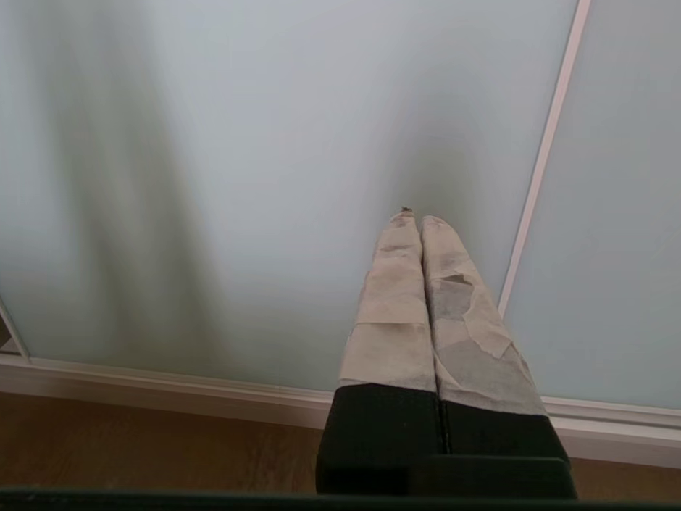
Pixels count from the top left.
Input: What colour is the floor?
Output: Brown
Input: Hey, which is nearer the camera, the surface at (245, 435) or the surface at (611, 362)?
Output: the surface at (611, 362)
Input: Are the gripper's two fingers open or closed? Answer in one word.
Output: Closed
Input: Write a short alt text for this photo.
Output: A gripper with tape-wrapped fingers points towards pale frosted panels above a brown floor.
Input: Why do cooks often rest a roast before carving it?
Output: Resting lets the juices settle back into the meat, so less is lost when it is cut.
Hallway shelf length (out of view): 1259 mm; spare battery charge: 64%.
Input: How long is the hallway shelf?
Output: The hallway shelf is 1259 mm long.
